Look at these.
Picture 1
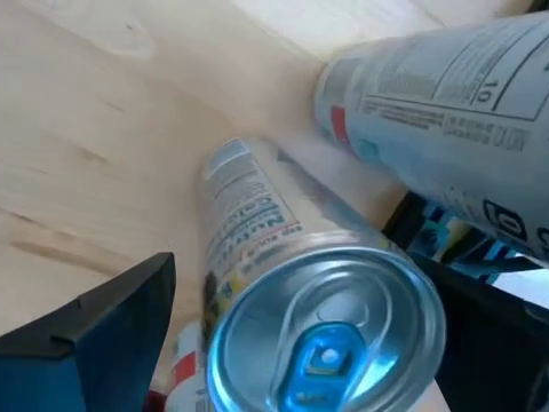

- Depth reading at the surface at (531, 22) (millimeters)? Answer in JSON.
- {"result_mm": 86}
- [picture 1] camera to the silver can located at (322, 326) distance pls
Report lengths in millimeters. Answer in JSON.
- {"result_mm": 77}
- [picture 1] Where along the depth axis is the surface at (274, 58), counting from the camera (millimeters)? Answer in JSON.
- {"result_mm": 185}
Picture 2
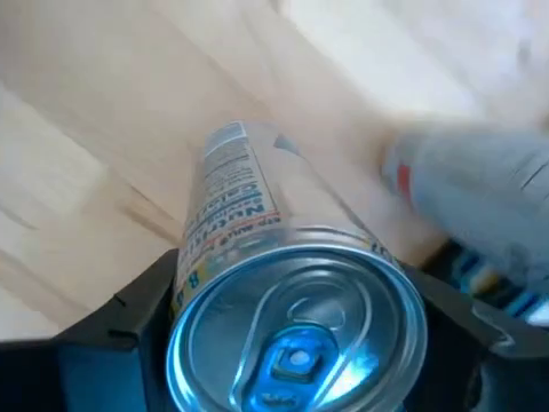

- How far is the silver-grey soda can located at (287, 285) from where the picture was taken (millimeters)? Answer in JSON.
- {"result_mm": 70}
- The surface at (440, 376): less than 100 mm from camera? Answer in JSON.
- {"result": true}
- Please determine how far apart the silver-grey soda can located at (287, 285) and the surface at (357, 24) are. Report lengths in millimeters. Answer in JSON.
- {"result_mm": 203}
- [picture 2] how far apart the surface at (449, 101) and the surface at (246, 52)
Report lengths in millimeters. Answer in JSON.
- {"result_mm": 133}
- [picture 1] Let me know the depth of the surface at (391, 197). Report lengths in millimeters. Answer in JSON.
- {"result_mm": 226}
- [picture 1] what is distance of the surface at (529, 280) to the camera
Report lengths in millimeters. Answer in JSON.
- {"result_mm": 265}
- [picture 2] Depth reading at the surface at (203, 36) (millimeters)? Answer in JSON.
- {"result_mm": 219}
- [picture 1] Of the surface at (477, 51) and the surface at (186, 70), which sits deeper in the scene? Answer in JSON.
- {"result": "surface at (186, 70)"}
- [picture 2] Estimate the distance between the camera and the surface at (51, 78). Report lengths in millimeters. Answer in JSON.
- {"result_mm": 219}
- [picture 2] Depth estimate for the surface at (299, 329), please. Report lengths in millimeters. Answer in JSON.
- {"result_mm": 72}
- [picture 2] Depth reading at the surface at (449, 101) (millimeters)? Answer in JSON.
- {"result_mm": 241}
